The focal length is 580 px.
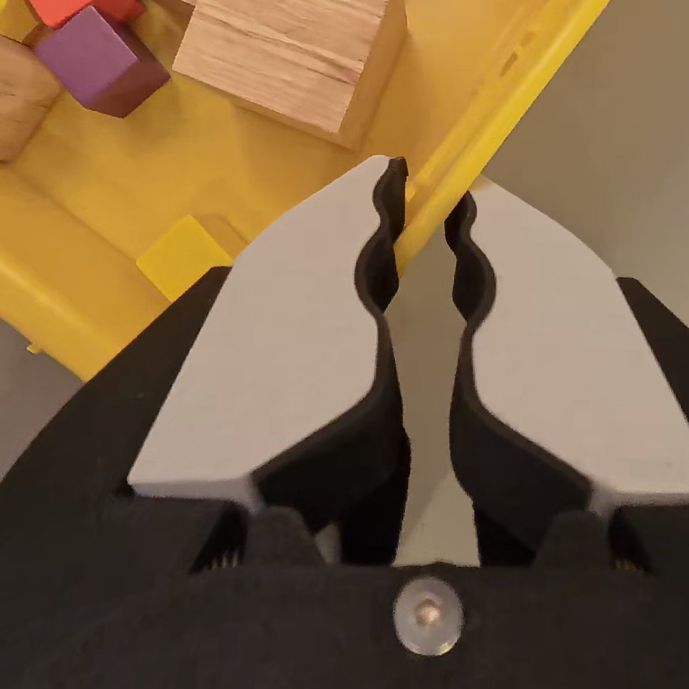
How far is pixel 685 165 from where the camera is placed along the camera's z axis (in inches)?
7.54

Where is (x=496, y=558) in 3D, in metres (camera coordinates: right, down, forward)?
(0.059, 0.077, 0.237)

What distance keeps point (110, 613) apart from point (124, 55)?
0.182m

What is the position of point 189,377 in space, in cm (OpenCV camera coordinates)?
(-1.9, 0.3, 8.1)

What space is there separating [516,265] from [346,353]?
0.032 meters

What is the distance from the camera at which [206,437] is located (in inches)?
2.94

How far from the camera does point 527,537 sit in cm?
7.8

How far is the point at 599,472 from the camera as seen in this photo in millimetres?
66

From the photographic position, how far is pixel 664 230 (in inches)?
7.81

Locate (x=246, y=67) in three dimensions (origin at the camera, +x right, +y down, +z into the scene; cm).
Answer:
(-2.8, -7.9, 15.7)

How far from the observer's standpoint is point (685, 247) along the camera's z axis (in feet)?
0.652

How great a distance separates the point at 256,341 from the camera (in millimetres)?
85

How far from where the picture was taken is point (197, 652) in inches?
2.18

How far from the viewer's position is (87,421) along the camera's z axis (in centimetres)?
7.8
